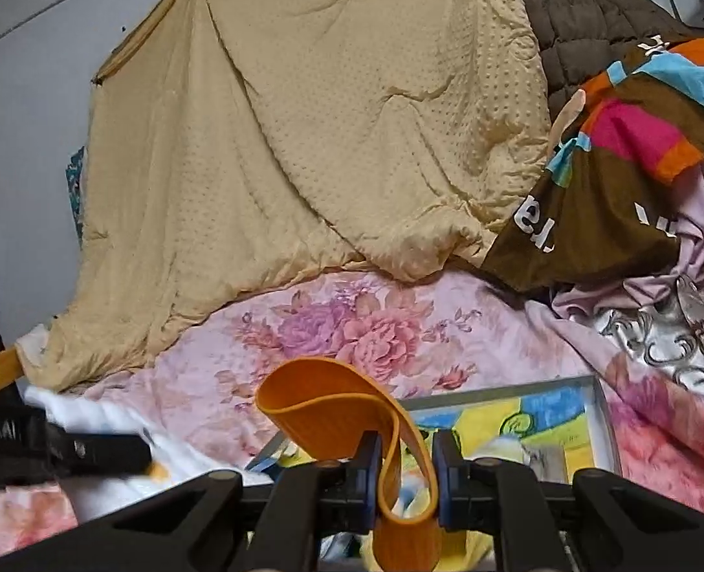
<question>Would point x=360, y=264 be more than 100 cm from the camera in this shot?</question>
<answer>no</answer>
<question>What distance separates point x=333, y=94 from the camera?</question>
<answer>about 109.6 cm</answer>
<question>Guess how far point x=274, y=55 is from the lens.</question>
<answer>about 113.0 cm</answer>
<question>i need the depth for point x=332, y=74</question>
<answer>about 110.9 cm</answer>
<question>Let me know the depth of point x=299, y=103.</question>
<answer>about 108.7 cm</answer>
